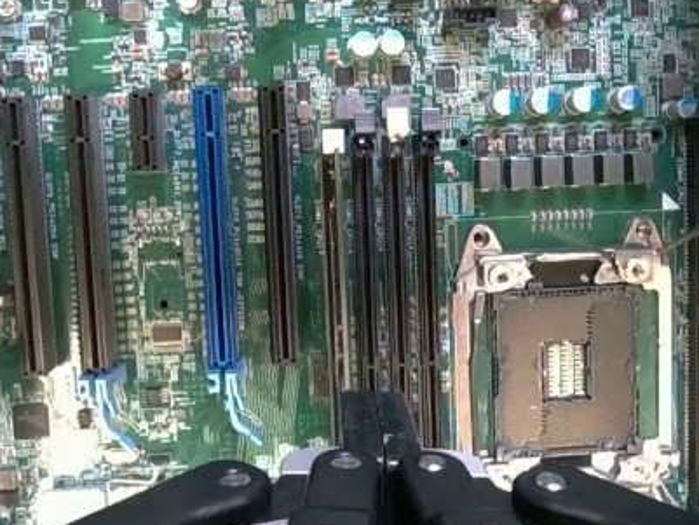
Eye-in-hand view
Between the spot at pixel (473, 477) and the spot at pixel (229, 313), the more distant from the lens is the spot at pixel (229, 313).
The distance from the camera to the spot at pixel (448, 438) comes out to 0.24 metres.
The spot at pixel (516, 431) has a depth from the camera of 0.24 metres.
